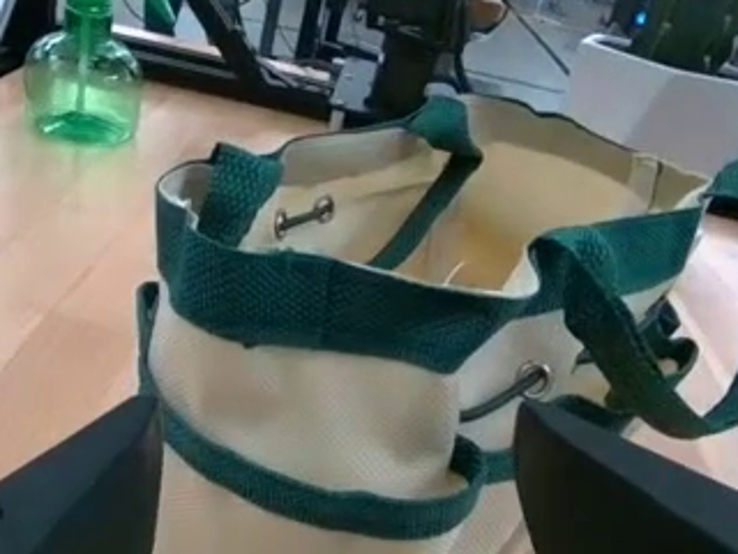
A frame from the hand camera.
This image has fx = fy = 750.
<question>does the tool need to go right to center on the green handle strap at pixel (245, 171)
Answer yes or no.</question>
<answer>no</answer>
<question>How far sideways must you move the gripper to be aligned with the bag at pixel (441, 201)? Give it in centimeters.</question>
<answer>I'd say 5.0 cm to the right.</answer>
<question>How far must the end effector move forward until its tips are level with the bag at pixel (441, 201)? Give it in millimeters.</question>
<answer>Still 175 mm.</answer>
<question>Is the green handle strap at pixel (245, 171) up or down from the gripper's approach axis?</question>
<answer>It's up.</answer>
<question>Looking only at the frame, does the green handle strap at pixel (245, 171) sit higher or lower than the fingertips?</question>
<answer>The green handle strap at pixel (245, 171) is higher in the frame.</answer>
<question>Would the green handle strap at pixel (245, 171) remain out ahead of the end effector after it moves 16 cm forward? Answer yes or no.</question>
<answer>no</answer>
